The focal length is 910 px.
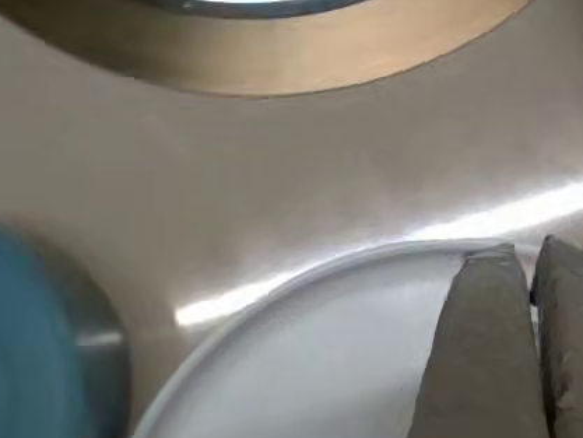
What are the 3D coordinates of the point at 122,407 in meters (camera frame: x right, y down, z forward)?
(-0.054, 0.062, 0.307)

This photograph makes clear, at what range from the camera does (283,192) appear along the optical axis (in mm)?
320

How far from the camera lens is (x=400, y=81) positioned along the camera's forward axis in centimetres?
31.7

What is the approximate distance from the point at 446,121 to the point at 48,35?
0.140 m

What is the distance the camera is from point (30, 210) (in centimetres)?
33.4

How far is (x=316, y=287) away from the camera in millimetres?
302

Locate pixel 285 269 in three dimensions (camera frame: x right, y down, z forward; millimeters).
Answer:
(-1, 17, 316)

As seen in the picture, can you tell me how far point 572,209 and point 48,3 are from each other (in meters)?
0.193

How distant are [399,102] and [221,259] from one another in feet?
0.266

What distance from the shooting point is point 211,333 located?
31.7 cm

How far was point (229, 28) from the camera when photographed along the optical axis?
32.7 centimetres

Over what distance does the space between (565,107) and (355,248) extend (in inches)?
3.40

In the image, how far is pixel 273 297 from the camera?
29.7 centimetres

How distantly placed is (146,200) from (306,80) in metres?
0.069

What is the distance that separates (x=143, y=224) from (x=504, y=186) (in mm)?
124

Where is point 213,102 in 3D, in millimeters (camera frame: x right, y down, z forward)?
(-25, -39, 328)

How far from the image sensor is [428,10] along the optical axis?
31.6cm

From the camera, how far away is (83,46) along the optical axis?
1.106ft
